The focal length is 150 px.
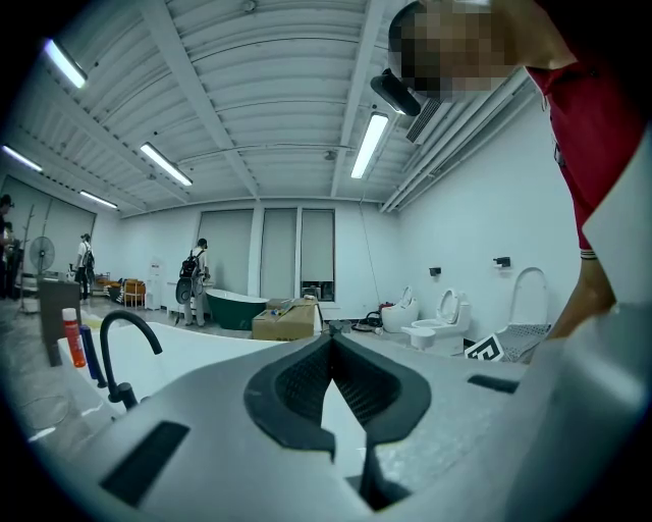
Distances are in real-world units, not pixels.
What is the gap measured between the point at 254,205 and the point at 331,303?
295.0 cm

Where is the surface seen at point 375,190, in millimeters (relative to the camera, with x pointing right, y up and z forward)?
(1113, 1631, 3309)

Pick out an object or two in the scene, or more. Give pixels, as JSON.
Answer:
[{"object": "red tube", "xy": [70, 337]}]

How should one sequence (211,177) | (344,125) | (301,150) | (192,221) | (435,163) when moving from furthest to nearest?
(192,221), (211,177), (301,150), (435,163), (344,125)

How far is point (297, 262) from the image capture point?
3.330 metres

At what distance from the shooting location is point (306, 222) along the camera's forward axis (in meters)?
3.539

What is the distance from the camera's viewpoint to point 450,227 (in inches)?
79.54

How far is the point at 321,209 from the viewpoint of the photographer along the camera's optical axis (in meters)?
3.585

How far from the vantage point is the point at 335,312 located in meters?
3.219

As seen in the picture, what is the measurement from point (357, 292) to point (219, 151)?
141.95 inches

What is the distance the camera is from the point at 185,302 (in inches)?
84.85

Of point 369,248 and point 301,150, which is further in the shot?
point 369,248

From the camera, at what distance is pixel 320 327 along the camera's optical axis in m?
1.730

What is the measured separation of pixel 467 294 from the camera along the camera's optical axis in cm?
169.5

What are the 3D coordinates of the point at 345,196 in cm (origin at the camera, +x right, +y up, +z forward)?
(42.2, 147.0, 336.3)

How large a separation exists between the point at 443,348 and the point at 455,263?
124.0cm

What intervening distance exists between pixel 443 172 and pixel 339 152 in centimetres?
170.4

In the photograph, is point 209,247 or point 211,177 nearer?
point 211,177
